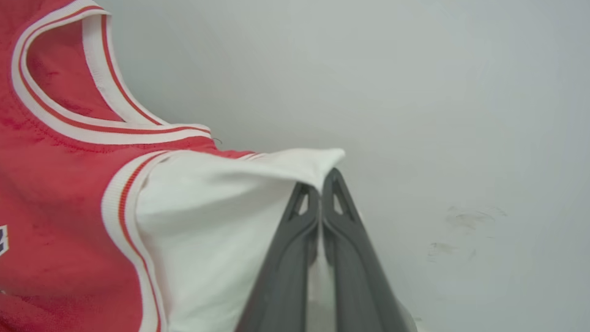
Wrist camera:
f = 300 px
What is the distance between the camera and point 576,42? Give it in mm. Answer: 333 millimeters
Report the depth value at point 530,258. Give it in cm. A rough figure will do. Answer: 54 centimeters
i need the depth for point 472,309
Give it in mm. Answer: 674 millimeters
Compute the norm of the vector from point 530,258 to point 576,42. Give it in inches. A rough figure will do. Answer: 16 inches
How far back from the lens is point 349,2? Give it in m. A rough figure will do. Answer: 0.41 meters
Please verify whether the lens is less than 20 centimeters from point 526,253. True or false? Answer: false
